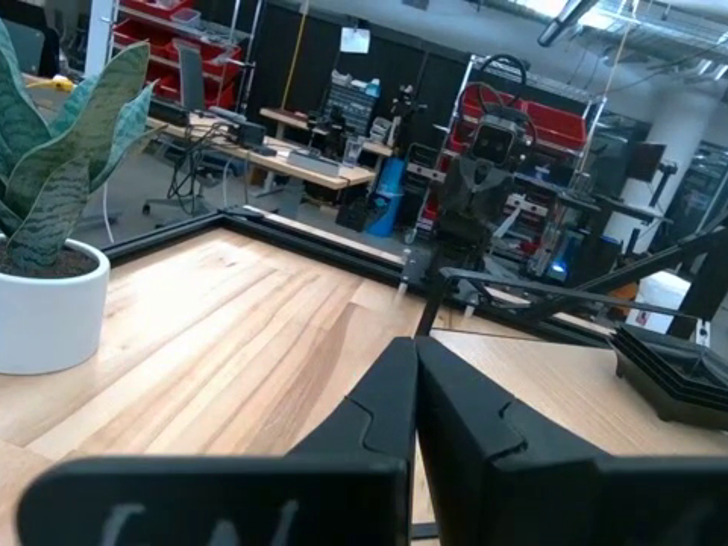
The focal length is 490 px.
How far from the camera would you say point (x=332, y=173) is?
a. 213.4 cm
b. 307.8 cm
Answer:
a
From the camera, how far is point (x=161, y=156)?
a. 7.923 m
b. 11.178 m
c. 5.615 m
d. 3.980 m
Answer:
d
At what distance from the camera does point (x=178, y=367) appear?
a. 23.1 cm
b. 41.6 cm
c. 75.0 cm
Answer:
b
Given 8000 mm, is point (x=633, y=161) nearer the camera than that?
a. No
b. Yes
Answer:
b
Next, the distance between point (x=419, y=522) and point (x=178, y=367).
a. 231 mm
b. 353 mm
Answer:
a
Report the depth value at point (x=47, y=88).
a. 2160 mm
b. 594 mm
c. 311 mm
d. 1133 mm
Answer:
a
